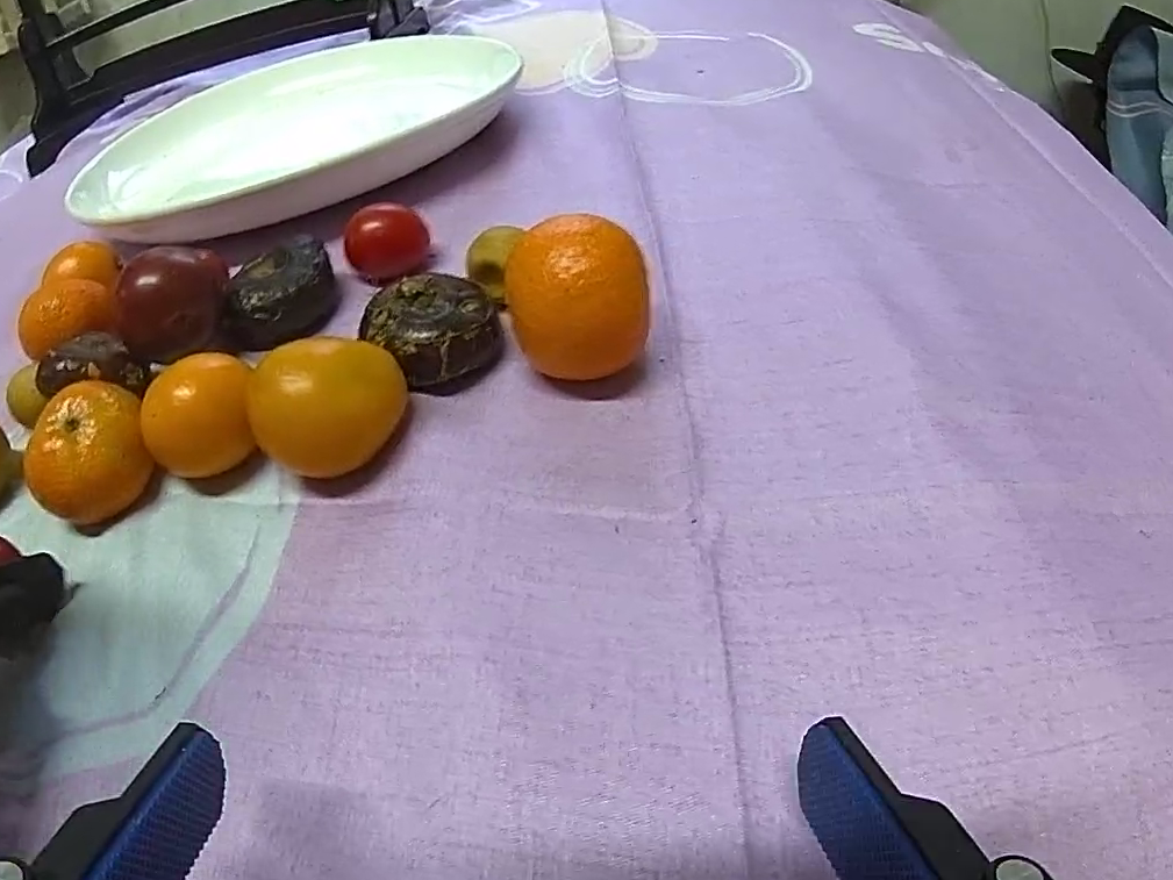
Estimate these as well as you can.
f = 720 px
the depth at the white oval plate? 35.8 centimeters from the camera.
Could you tell me the width of the smooth orange fruit at (578, 298)? About 3.7 centimeters.
How far does the camera sit from the smooth orange fruit at (578, 298)? About 17.4 centimeters.
